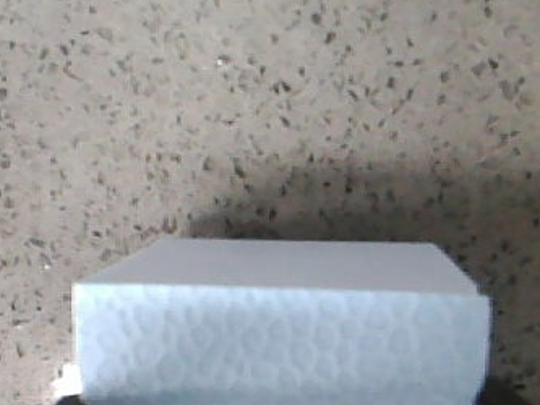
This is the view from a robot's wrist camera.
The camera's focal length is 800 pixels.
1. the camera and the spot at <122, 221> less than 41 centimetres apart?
Yes
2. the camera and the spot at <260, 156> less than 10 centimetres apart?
No
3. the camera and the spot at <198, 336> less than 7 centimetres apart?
No
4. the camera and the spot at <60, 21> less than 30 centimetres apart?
Yes
